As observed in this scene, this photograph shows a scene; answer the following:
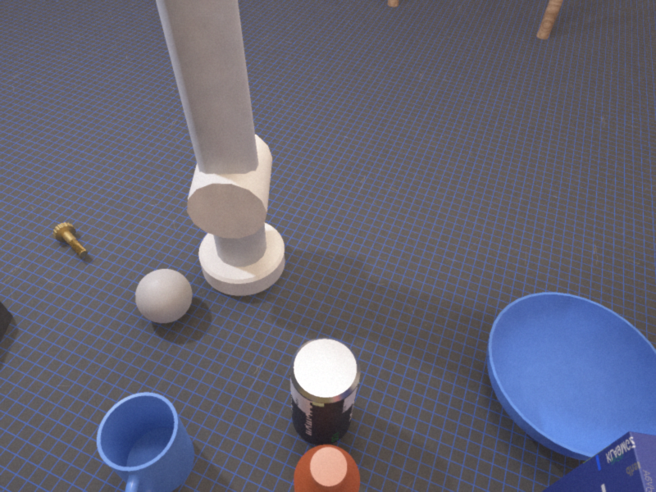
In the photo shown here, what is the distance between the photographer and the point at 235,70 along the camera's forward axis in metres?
0.433

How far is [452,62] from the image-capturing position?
1064 mm

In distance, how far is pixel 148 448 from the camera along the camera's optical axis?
19.90 inches

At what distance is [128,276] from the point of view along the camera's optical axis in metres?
0.653

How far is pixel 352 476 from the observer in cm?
41.0

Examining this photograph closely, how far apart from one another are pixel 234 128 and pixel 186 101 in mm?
50

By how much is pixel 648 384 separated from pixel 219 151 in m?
0.528

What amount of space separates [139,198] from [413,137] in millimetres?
486

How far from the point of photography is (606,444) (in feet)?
1.667

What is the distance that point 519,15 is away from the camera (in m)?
1.232

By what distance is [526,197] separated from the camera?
2.585ft

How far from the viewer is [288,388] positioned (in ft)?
1.833

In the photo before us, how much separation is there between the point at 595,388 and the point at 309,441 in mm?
342

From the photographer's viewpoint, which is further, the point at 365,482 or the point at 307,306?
the point at 307,306

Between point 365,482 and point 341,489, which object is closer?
point 341,489

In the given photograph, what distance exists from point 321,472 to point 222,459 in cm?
16.3

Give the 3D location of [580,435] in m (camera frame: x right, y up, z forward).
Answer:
(0.279, -0.208, 0.529)

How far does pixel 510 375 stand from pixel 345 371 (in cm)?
24.2

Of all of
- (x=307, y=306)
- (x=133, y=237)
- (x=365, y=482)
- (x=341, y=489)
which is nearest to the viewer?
(x=341, y=489)

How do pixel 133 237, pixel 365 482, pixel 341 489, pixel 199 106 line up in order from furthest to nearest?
pixel 133 237
pixel 365 482
pixel 199 106
pixel 341 489

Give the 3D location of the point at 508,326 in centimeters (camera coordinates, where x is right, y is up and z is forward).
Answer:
(21.9, -9.8, 58.1)

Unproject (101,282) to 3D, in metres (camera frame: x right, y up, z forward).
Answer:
(-0.304, -0.049, 0.645)
